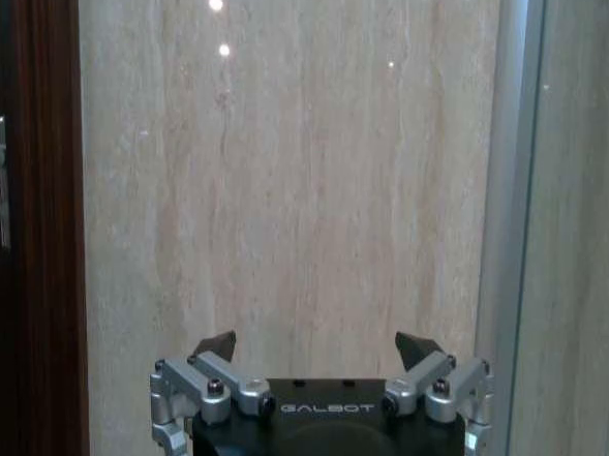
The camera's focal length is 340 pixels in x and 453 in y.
1. Could you tell me how far apart the surface at (294, 453) and the surface at (290, 305) really are?
0.312 metres
2. Could you tell me how far apart the surface at (496, 42) and the surface at (238, 163) really are?
0.361 metres
3. Could you tell me how far apart the surface at (253, 0) and the surface at (536, 83) really are?
0.354 metres
4. Please tell me the depth of the surface at (496, 42) as seen from the camera.
0.446 metres
